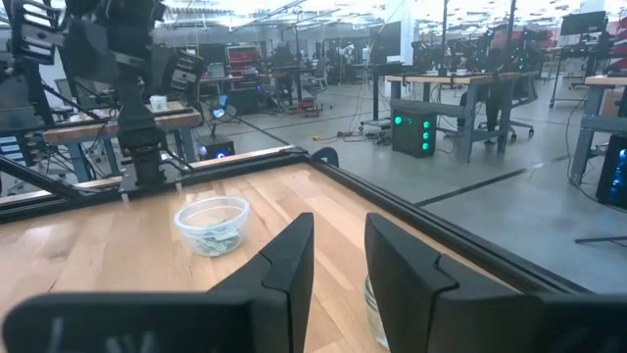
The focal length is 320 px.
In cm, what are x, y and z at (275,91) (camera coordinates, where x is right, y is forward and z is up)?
(-64.1, 558.9, 147.2)

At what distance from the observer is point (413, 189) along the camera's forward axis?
2.87 meters

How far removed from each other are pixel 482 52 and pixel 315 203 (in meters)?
3.63

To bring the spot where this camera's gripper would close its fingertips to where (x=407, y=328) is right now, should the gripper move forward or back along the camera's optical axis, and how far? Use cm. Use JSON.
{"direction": "back", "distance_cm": 3.8}

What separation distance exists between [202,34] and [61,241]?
535.6 cm

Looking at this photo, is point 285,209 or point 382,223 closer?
point 382,223

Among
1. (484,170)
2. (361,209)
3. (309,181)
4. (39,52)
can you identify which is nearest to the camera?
(39,52)

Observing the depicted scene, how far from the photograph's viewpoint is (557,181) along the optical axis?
2860 millimetres

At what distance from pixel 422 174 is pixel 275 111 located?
3.30 metres

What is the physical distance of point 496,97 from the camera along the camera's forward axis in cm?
361.8

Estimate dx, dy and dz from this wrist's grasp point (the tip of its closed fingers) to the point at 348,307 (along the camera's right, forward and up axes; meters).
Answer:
(0.028, 0.232, -0.124)

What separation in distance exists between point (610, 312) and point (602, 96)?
3.67 meters

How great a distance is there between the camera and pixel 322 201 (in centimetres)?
60.6

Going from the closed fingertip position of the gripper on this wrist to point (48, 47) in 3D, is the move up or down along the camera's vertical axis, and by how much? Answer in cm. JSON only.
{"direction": "up", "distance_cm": 15.5}

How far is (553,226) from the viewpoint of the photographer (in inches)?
84.89

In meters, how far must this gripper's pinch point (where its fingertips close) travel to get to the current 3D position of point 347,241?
0.37

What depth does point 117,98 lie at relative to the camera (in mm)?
680

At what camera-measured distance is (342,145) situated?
4416 millimetres

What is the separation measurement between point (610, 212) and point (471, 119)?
153.3 centimetres

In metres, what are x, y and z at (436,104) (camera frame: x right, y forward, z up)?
(1.402, 3.568, 0.799)

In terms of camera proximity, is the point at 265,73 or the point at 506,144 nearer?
the point at 506,144

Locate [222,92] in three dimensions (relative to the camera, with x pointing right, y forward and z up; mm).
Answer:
(-1484, 5267, 1373)

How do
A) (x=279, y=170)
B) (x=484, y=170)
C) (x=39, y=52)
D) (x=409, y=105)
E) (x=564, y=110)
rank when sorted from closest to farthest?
(x=39, y=52), (x=279, y=170), (x=484, y=170), (x=409, y=105), (x=564, y=110)

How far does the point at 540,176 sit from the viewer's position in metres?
3.00

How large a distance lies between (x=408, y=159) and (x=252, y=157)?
122.87 inches

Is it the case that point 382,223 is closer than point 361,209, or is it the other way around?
point 382,223

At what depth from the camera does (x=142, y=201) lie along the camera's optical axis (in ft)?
2.15
